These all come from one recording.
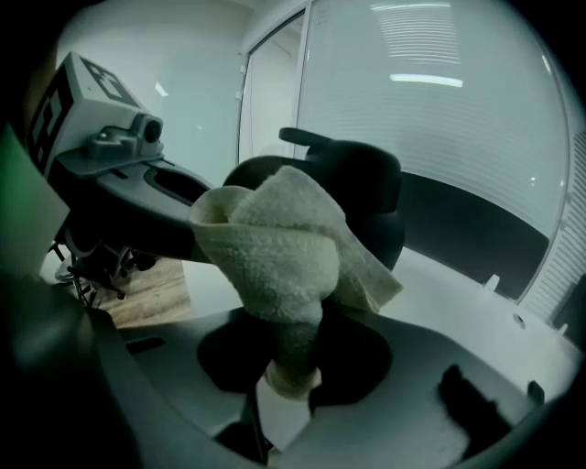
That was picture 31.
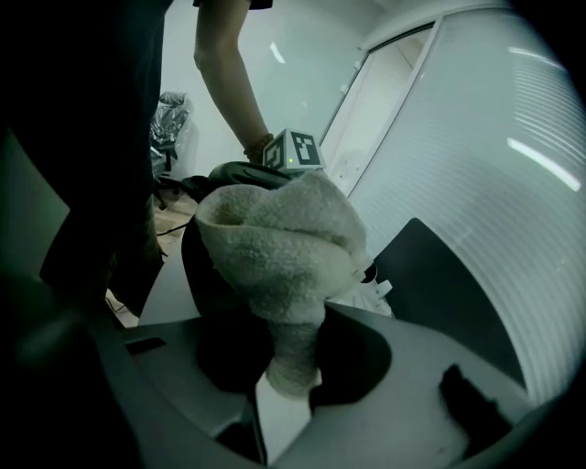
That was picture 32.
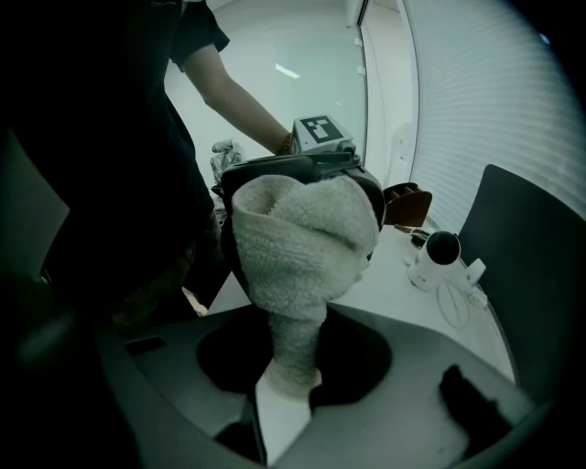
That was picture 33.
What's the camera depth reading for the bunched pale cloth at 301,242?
2.5 inches
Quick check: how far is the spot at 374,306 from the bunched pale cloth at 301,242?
9.2 inches
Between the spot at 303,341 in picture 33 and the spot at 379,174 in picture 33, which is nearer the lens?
the spot at 303,341 in picture 33
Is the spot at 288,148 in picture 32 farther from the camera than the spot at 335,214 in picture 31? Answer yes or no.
yes
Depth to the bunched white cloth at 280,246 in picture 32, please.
2.8 inches
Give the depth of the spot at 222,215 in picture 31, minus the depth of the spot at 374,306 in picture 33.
-5.5 inches
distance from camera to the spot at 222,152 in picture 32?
56.6 inches
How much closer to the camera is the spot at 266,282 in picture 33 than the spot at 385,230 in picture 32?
16.4 inches
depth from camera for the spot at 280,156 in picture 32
6.7 inches
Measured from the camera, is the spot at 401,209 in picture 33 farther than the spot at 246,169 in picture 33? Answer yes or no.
yes
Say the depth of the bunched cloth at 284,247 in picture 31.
2.6 inches
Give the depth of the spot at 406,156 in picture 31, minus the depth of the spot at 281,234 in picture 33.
12.4 inches
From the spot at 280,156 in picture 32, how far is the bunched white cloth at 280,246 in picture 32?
5.9 inches
